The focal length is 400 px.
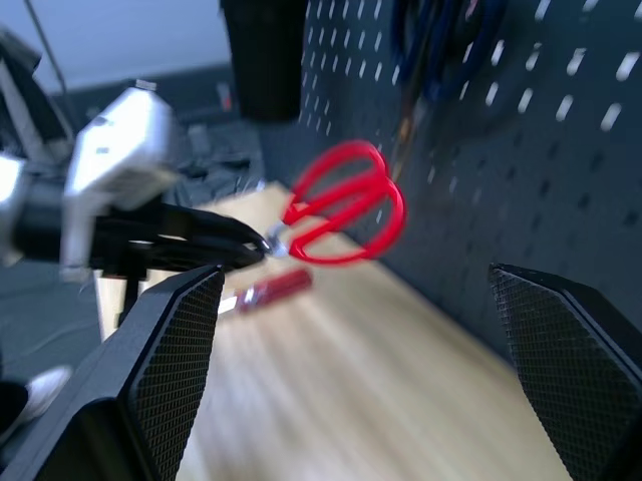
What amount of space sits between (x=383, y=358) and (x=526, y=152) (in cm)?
19.6

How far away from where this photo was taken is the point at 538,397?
0.274 feet

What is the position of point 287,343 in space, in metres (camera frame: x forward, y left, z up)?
(0.364, 0.027, -0.094)

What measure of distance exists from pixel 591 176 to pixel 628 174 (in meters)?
0.017

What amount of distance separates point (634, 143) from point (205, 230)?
0.755 ft

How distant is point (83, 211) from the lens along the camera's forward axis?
0.618ft

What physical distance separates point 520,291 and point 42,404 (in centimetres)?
146.1

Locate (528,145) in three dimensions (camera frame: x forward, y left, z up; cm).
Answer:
(22.8, -12.3, 5.5)

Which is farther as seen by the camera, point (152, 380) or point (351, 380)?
point (351, 380)

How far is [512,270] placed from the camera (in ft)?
0.324

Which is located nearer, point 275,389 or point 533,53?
point 533,53

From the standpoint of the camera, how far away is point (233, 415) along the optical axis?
0.306 metres

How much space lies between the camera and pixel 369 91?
34.7 cm

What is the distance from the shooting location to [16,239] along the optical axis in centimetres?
19.4

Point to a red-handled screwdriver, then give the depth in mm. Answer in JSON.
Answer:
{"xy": [267, 291], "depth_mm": 408}

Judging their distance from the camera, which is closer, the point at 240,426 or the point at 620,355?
the point at 620,355

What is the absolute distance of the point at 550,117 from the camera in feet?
0.692

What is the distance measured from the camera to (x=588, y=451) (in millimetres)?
68
